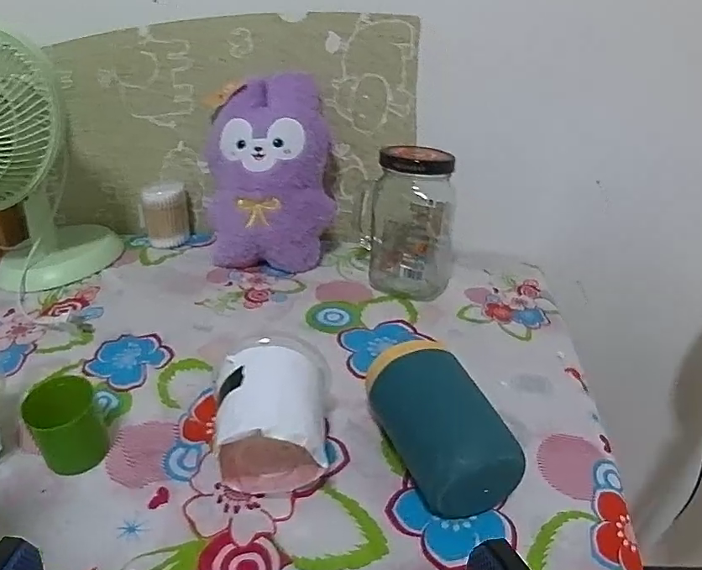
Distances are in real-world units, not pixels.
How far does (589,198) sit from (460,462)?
0.47 m

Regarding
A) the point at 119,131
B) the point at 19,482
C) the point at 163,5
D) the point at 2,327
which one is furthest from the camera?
the point at 119,131

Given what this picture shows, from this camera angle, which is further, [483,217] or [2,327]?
[483,217]

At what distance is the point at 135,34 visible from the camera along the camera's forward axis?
1.835 feet

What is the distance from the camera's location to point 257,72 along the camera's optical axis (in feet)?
1.90

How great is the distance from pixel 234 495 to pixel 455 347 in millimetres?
240

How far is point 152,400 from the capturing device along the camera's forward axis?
361mm

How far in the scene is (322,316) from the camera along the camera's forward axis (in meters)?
0.48

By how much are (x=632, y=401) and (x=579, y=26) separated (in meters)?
0.54

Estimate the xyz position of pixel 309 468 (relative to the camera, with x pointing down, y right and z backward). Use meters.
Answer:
(0.103, -0.022, -0.278)

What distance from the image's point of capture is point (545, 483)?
309 mm

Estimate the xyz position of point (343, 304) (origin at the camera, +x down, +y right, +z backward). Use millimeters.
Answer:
(19, -7, -505)

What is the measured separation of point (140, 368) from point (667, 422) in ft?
2.58

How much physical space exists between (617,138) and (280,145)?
0.41 metres

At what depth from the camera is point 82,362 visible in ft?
1.31

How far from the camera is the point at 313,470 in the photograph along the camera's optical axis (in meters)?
0.28

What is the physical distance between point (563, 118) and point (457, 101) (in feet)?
0.42

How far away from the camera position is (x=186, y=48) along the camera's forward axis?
0.57 m

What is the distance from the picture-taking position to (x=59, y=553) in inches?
9.02

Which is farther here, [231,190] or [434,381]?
[231,190]

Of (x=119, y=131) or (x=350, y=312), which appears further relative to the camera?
(x=119, y=131)

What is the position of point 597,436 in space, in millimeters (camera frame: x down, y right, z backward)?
(103, 193, -352)

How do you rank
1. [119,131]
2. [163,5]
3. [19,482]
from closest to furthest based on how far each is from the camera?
[19,482], [163,5], [119,131]
